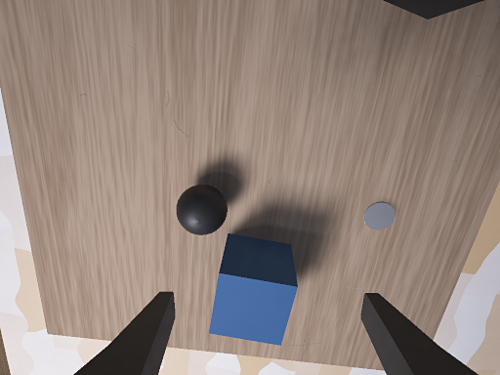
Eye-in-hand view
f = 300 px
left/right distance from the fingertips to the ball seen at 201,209 4.3 centimeters left
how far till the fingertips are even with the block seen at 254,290 ~6.9 centimeters
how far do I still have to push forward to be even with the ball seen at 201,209 ~8.9 centimeters
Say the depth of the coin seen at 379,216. ~25.0 centimeters
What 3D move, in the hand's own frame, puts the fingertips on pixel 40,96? 16.9 centimeters left, 8.5 centimeters up, 13.0 centimeters forward
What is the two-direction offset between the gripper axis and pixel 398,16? 9.2 centimeters right, 13.7 centimeters up
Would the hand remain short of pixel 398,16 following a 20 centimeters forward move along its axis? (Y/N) N
